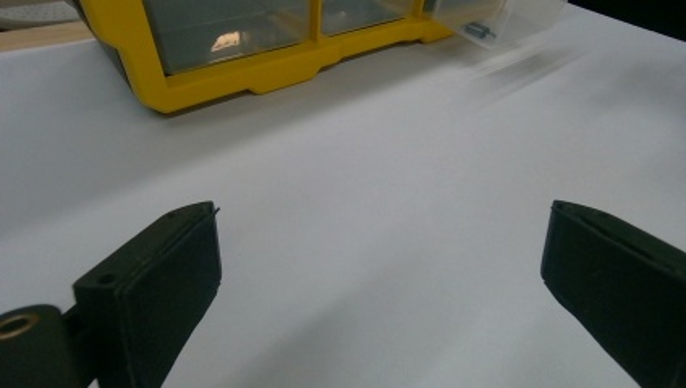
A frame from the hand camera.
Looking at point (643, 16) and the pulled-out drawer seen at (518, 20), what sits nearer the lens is the pulled-out drawer seen at (518, 20).
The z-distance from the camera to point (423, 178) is 0.216 m.
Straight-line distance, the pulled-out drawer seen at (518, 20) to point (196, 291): 0.336 m.
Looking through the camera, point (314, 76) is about 0.288 m away.
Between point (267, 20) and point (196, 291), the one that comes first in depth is point (196, 291).
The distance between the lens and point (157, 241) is 0.070 m.
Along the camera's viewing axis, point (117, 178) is 0.193 m out.
